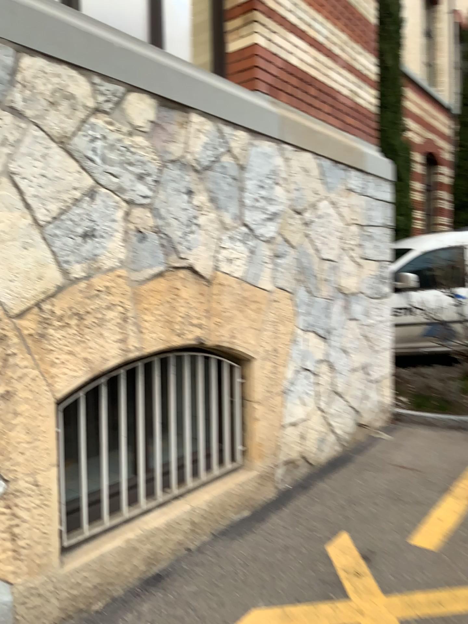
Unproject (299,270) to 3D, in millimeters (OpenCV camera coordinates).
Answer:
(434, -225, 3357)

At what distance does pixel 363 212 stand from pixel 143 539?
2.84 meters

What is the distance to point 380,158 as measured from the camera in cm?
430

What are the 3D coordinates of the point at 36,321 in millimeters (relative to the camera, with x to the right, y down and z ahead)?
(-736, 62, 1935)

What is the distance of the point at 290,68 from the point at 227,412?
2278 mm

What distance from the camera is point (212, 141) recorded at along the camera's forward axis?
2680 millimetres

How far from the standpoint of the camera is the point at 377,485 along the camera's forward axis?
11.1 ft

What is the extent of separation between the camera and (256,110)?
292cm

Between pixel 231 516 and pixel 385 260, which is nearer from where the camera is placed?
pixel 231 516

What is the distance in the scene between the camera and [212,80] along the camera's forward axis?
8.99ft

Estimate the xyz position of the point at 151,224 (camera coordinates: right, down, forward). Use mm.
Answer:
(-374, -370, 2359)

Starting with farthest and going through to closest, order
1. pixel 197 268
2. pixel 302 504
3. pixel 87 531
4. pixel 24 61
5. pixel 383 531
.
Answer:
pixel 302 504, pixel 383 531, pixel 197 268, pixel 87 531, pixel 24 61

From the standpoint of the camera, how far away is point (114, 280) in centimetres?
220

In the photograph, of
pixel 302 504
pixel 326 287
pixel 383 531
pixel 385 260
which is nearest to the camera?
pixel 383 531

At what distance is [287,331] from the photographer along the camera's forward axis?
10.4 feet

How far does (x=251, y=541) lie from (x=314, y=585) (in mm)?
483

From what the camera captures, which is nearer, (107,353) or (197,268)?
(107,353)

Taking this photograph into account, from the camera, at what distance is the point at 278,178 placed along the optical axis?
10.2 ft

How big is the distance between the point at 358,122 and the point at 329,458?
2621mm

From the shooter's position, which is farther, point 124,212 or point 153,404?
point 153,404

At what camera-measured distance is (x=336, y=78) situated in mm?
3861

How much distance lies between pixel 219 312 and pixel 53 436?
108cm

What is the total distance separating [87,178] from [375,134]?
3.12 meters
